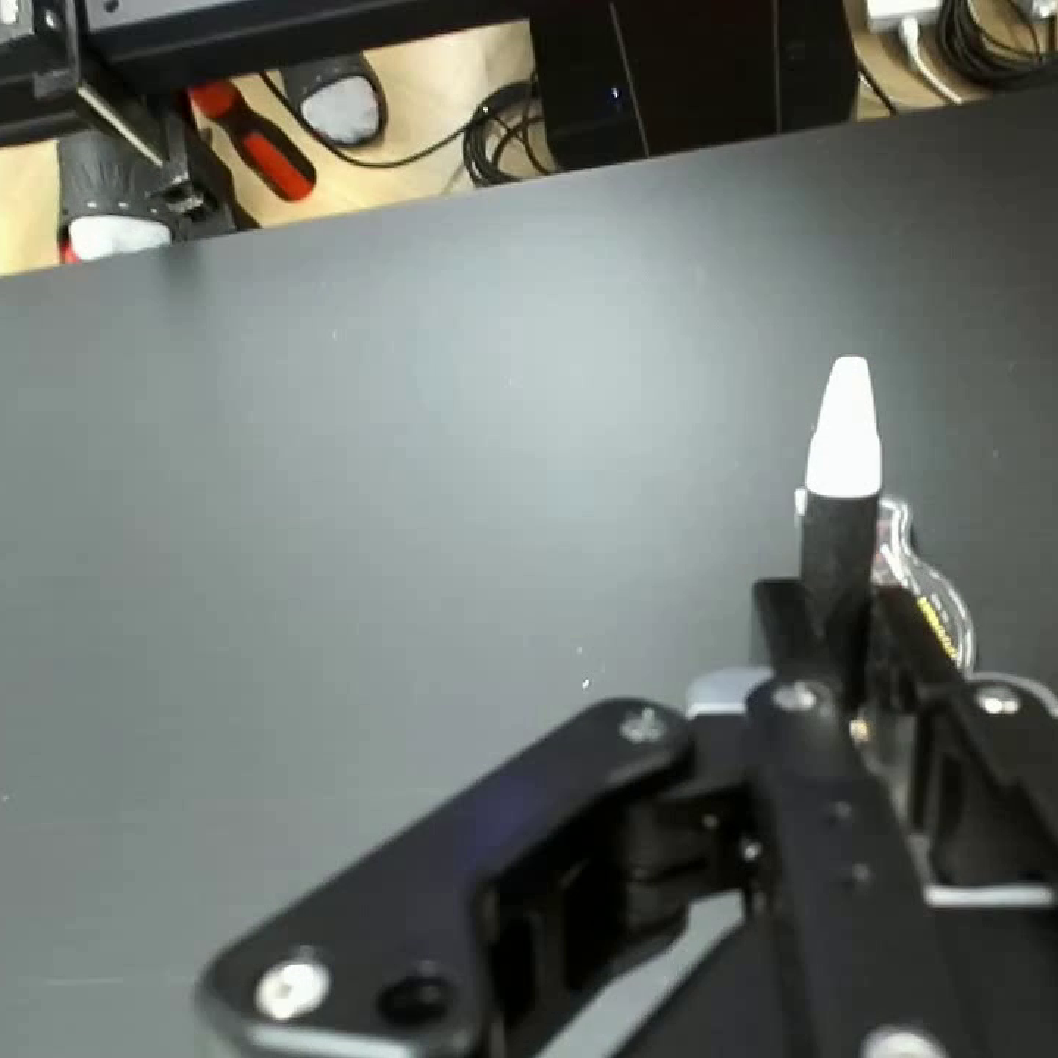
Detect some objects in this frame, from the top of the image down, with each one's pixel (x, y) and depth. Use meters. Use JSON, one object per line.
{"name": "red and black screwdriver", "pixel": [259, 141], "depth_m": 0.569}
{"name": "black cable", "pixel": [482, 163], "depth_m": 1.325}

